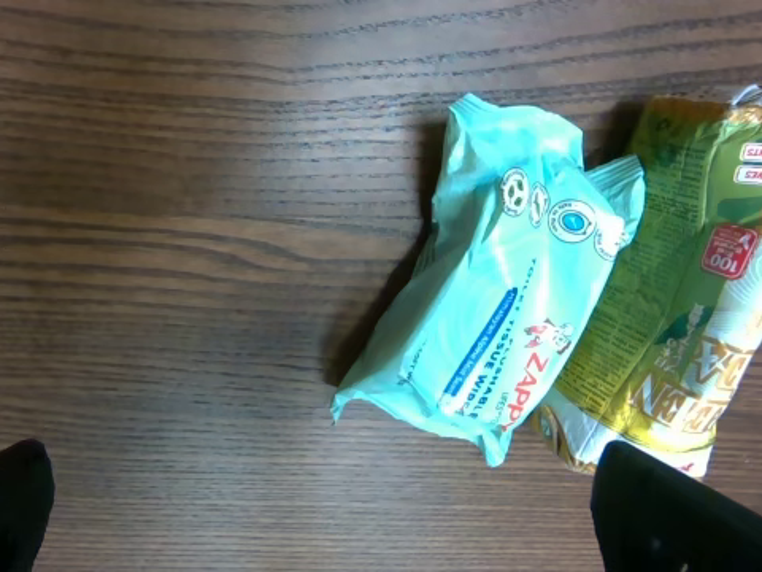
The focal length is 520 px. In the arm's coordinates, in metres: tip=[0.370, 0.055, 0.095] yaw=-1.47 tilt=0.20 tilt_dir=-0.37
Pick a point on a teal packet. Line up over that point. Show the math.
Teal packet: at (535, 220)
Where the gripper would land: (285, 301)
Gap right in the picture ≈ 0.076 m
Gap up in the picture ≈ 0.036 m
Picture right, in the arm's axes = (cos(yaw), sin(yaw)) = (cos(-1.47), sin(-1.47)) = (0.101, -0.995)
Picture up, in the arm's axes = (-sin(yaw), cos(yaw)) = (0.995, 0.101)
Move = gap right * picture right + gap up * picture up = 0.076 * (0.101, -0.995) + 0.036 * (0.995, 0.101) = (0.043, -0.072) m
New position = tip + move = (0.370, 0.055) + (0.043, -0.072) = (0.413, -0.017) m
Length of the move = sqrt(0.043^2 + (-0.072)^2) = 0.084 m
Lined up before moving (within 0.02 m)? 0.084 >= 0.02, so no
